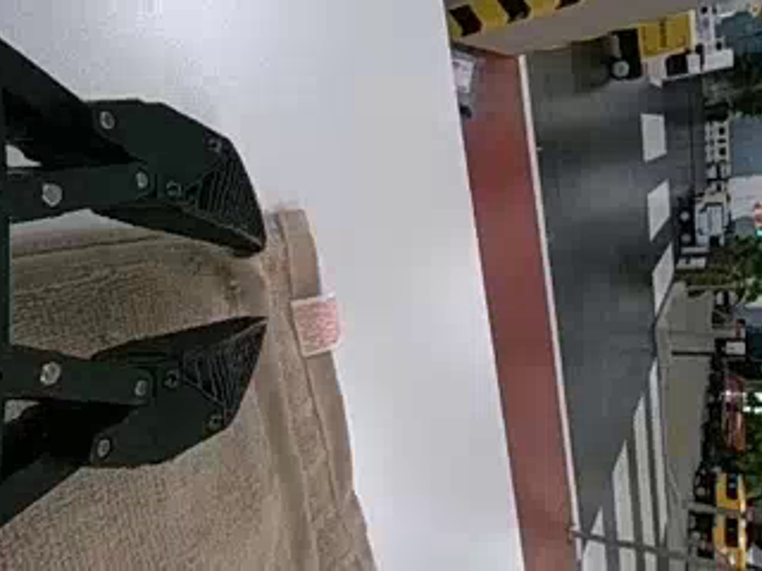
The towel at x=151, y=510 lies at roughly 183 mm from the camera.
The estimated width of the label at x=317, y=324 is 20 mm.
